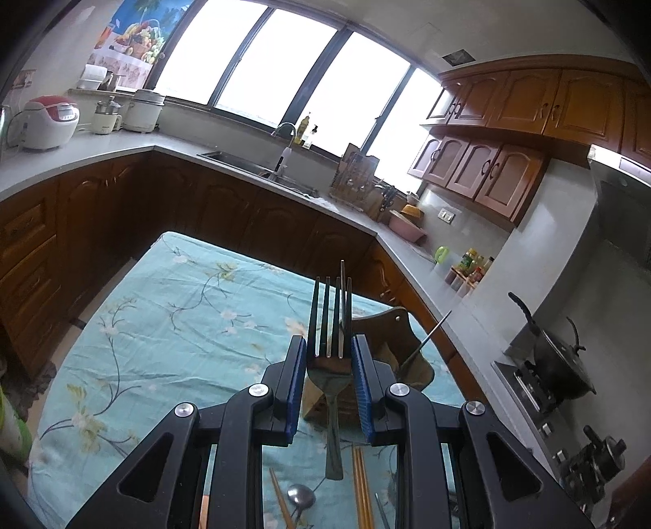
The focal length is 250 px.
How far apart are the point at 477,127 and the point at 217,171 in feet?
5.227

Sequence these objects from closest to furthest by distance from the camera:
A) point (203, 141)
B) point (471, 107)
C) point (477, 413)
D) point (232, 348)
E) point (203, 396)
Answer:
point (477, 413) → point (203, 396) → point (232, 348) → point (471, 107) → point (203, 141)

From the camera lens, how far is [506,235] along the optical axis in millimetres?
1289

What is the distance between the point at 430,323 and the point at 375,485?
0.777 meters

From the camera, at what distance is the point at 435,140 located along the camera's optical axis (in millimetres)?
1770

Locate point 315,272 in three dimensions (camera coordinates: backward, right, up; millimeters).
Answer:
(-1653, -61, 43)

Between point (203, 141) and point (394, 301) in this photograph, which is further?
point (203, 141)

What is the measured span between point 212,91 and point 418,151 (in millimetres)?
1818

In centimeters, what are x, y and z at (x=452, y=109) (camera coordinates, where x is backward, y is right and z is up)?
(-142.5, 95.3, 127.2)

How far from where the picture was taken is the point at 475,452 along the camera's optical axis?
4.7 cm

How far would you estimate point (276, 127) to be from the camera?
1.684 metres

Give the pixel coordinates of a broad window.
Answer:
(285, 77)

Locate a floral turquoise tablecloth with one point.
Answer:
(171, 326)

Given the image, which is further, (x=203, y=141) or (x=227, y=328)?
(x=203, y=141)

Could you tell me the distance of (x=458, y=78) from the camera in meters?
1.344

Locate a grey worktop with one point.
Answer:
[122,147]

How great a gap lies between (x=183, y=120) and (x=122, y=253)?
111.9 centimetres

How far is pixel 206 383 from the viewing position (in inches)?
10.84

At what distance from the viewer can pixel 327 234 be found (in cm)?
154.1

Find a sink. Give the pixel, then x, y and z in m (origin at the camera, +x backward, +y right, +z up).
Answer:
[248, 163], at (-1.676, -0.556, 0.844)

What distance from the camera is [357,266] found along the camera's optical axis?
5.527 feet
